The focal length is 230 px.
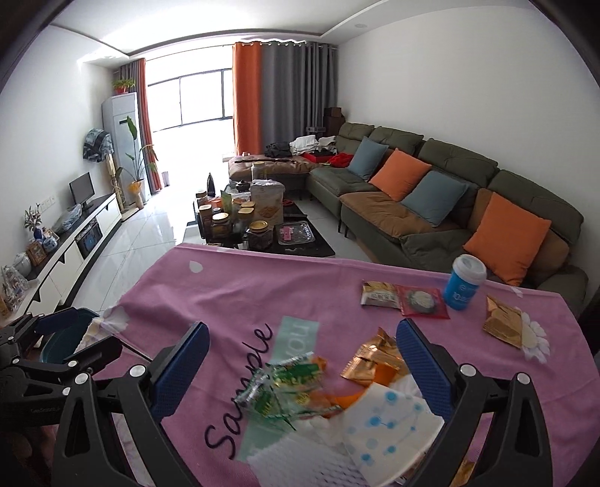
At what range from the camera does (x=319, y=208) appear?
2369 mm

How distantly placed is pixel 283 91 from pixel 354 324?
3813 mm

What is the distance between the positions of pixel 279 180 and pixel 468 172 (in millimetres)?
1839

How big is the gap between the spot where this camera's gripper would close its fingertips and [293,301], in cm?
19.5

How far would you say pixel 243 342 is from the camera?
263 millimetres

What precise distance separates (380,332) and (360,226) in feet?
4.324

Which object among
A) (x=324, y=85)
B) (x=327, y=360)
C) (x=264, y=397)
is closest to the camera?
(x=264, y=397)

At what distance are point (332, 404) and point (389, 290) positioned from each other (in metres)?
0.206

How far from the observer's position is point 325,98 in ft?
10.270

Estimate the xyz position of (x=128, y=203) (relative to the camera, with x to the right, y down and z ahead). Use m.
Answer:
(-2.487, -0.805, 2.542)

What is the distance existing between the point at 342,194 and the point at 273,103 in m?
2.465

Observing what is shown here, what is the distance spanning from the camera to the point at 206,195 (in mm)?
1291

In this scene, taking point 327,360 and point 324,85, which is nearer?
point 327,360

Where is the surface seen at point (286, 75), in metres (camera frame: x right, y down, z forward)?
(-0.244, -2.888, 2.741)

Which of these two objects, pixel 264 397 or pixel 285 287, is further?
pixel 285 287

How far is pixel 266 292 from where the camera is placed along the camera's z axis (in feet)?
1.097

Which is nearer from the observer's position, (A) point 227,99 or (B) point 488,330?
(B) point 488,330

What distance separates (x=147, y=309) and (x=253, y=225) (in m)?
0.735

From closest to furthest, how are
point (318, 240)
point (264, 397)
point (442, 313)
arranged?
point (264, 397) < point (442, 313) < point (318, 240)

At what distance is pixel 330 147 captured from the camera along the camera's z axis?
2697mm

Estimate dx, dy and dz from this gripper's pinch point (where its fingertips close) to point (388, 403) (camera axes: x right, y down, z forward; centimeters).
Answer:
(6.8, 7.8, 1.9)

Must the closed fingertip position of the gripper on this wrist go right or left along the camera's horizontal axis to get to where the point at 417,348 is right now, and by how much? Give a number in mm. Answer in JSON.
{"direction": "right", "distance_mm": 48}

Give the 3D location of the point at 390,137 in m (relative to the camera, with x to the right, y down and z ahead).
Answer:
(0.870, -1.199, 1.914)

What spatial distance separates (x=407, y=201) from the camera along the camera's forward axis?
1501 millimetres

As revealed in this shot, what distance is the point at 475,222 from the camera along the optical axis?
44.84 inches

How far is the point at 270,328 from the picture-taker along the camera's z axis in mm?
284

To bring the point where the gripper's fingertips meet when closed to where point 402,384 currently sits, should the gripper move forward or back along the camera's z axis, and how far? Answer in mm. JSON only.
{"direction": "forward", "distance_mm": 56}
